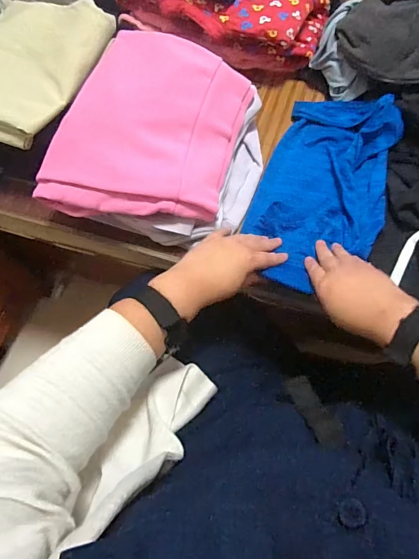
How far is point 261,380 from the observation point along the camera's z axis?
1.649 ft

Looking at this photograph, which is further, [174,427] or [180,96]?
[180,96]

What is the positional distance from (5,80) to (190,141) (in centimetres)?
28.8

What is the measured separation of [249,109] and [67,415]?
474mm

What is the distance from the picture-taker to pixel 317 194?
551 millimetres

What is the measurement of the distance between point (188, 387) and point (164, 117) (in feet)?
1.159

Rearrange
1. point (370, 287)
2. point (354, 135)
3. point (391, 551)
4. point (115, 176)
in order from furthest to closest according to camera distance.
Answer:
point (354, 135) > point (115, 176) > point (370, 287) > point (391, 551)

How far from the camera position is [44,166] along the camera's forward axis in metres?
0.522

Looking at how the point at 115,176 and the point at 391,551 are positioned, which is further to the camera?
the point at 115,176

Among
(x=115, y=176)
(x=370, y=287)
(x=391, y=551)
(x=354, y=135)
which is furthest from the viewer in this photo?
(x=354, y=135)

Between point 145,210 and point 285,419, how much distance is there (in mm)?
307

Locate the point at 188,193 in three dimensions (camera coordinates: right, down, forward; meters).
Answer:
(-0.027, -0.117, 0.504)

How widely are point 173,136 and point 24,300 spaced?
2.309 feet

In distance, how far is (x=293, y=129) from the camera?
602mm

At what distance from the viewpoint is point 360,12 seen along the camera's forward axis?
1.739 ft

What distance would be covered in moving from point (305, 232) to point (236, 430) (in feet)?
0.884

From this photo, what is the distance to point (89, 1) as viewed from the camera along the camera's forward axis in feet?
1.896

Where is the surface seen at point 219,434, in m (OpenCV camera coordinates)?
(0.012, 0.161, 0.428)

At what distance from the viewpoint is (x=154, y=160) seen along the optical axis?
50.3cm

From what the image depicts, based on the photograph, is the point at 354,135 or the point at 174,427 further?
the point at 354,135

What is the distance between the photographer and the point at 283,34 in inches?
22.37

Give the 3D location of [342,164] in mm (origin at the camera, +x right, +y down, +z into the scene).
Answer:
(204, -178, 550)

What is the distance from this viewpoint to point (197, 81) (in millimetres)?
523
